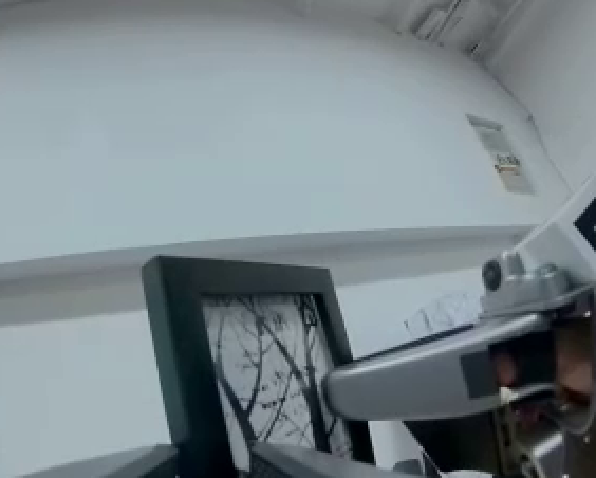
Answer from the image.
extra camera distance the spot at column 406, row 28 compared to the spot at column 254, row 72 (metres): 0.77
the spot at column 45, row 460 depth from viewpoint (metres): 0.59
the spot at column 220, row 87 vs the spot at column 144, row 390 depth delta (metres): 0.40
depth gap the spot at column 28, row 92 vs the spot at column 191, row 443 (metres): 0.79
real distance the spot at column 254, row 72 to the spot at column 406, row 28 (metres): 1.41
